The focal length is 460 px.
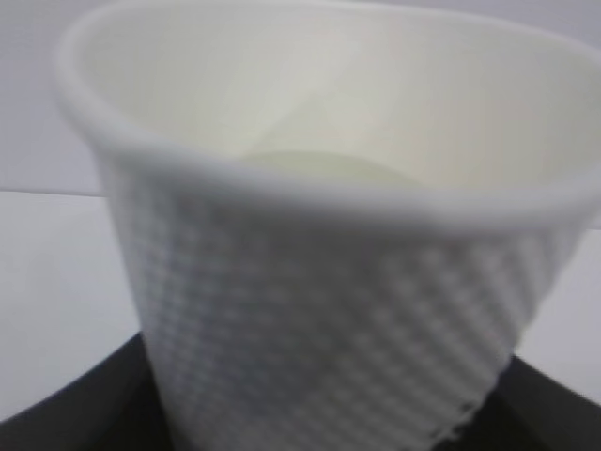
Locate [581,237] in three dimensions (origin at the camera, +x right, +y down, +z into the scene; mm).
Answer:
(202, 19, 334)

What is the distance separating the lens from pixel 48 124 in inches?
11.73

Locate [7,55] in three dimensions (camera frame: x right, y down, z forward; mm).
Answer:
(-171, -90, 273)

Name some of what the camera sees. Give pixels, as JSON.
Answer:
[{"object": "cup", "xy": [319, 281]}]

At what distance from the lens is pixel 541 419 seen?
0.07 metres

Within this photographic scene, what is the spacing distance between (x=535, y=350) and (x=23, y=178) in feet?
1.10

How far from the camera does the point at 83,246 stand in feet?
0.92

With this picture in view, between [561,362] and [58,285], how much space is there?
0.27m

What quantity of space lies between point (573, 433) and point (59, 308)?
9.27 inches

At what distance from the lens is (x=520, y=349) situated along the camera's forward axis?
0.798ft

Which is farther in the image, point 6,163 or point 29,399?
point 6,163

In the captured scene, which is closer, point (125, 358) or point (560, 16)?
point (125, 358)

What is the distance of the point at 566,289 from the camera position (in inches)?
11.45

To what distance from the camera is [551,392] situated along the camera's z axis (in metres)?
0.07

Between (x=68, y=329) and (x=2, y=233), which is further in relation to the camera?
(x=2, y=233)

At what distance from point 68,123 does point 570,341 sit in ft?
1.06

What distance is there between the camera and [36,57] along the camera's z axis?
0.27 meters

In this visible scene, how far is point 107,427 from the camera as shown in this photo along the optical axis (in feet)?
0.21
